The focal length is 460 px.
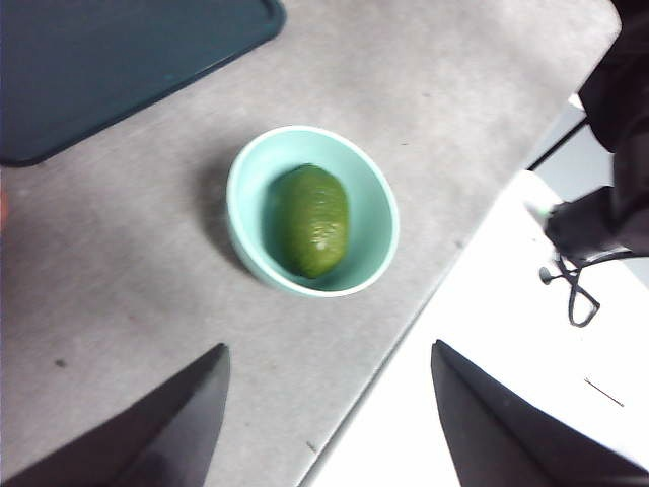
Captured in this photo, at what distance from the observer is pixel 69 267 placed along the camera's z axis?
10.95 inches

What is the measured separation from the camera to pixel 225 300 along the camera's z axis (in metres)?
0.315

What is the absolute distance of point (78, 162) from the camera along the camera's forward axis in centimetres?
30.0

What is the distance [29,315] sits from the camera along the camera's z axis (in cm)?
26.2

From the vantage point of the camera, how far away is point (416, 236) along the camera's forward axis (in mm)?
410

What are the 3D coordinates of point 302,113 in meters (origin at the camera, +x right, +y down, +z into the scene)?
(-0.025, -0.113, 0.399)

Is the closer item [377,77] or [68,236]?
[68,236]

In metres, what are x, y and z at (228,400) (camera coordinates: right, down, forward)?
(-0.066, 0.100, 0.295)

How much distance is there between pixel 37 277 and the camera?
269 mm

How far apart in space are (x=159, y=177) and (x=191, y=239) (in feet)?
0.163

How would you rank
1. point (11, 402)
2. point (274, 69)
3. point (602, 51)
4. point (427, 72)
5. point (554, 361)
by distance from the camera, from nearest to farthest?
point (11, 402)
point (274, 69)
point (554, 361)
point (427, 72)
point (602, 51)

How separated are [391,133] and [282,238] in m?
0.181

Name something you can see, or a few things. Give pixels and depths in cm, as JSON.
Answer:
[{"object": "bowl", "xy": [250, 179], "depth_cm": 33.6}, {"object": "avocado", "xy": [311, 219], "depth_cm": 31.0}]

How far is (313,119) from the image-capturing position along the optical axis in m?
0.401

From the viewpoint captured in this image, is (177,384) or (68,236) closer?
(177,384)

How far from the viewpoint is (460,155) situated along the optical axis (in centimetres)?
47.1

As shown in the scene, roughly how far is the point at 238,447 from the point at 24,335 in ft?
0.459

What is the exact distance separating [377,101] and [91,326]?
1.025 ft
